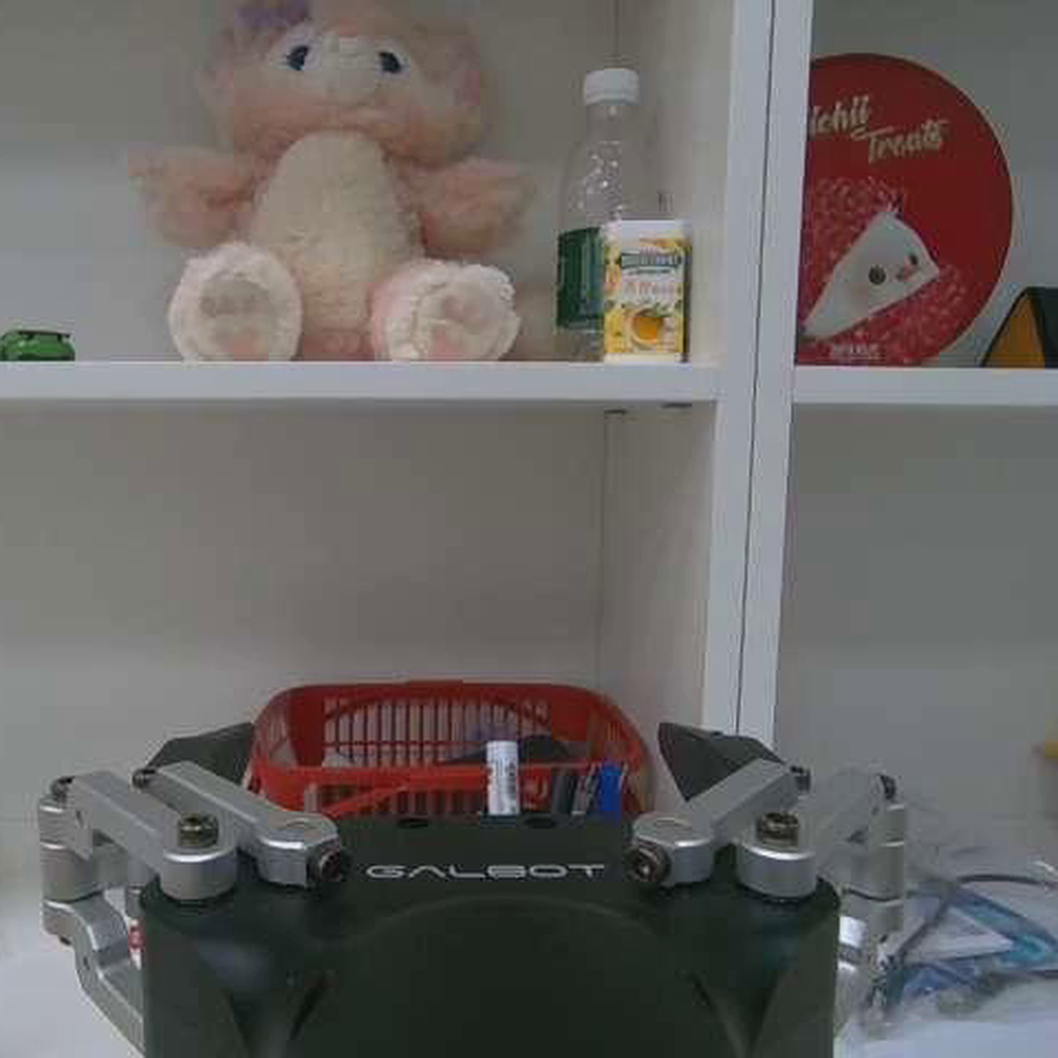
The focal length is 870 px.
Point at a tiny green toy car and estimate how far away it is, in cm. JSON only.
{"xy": [49, 342], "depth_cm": 49.3}
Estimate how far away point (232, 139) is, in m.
0.58
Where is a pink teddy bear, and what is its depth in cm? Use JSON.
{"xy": [338, 219], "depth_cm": 52.7}
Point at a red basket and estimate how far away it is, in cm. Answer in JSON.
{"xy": [358, 748], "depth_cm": 68.4}
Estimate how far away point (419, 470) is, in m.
0.68
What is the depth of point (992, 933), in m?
0.49
